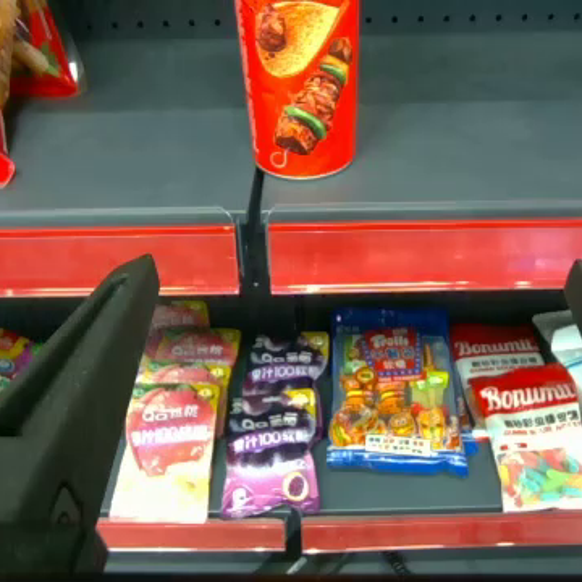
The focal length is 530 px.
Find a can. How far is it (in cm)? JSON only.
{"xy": [299, 33], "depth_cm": 26.6}
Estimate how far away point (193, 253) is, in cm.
29.8
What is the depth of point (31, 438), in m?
0.078
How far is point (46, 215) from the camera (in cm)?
30.0
